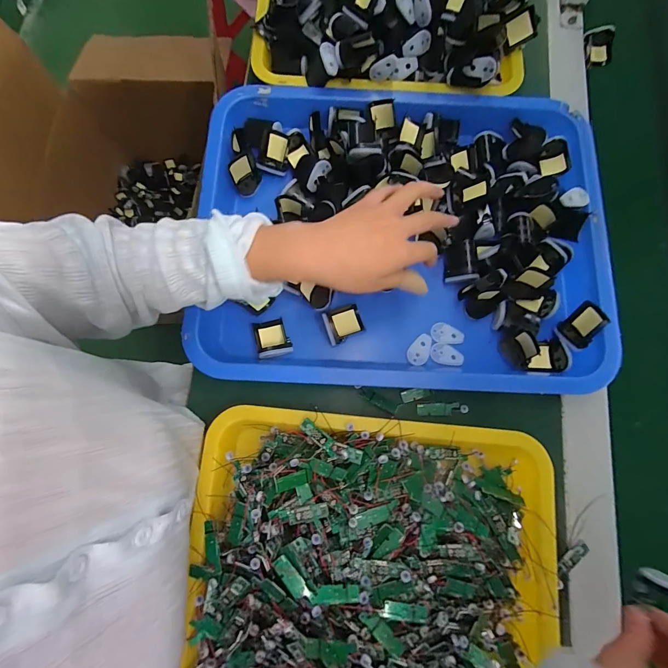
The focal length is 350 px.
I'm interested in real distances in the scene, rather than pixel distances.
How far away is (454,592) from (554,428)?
0.194 meters

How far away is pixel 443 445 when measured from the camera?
35.2 centimetres

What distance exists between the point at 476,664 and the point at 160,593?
26.5cm

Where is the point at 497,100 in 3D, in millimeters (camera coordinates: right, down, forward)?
(191, -272, 411)

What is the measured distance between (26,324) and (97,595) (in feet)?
0.528

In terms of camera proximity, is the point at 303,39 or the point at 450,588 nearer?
the point at 450,588

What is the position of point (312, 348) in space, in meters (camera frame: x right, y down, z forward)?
(-0.024, 0.016, 0.385)

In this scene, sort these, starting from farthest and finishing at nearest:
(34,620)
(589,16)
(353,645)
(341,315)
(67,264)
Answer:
1. (589,16)
2. (341,315)
3. (353,645)
4. (67,264)
5. (34,620)

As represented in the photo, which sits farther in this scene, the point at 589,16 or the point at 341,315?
the point at 589,16

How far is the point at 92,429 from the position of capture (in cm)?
20.5

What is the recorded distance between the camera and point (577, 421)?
36.8cm

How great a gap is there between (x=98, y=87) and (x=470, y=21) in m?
0.949

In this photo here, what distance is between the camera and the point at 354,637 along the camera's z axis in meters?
0.287

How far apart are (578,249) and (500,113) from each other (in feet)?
0.592

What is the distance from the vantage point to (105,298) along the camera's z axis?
0.280 metres

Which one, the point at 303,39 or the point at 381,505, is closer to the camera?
the point at 381,505

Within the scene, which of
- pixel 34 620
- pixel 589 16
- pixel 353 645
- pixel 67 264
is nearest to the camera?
pixel 34 620

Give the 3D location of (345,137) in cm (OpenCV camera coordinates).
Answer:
(1.4, -23.0, 41.2)

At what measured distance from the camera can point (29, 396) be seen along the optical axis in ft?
0.614

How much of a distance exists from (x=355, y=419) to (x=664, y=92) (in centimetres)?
70.6

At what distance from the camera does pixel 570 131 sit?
0.405 m

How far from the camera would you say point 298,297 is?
39.3cm

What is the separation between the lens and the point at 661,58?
523 millimetres
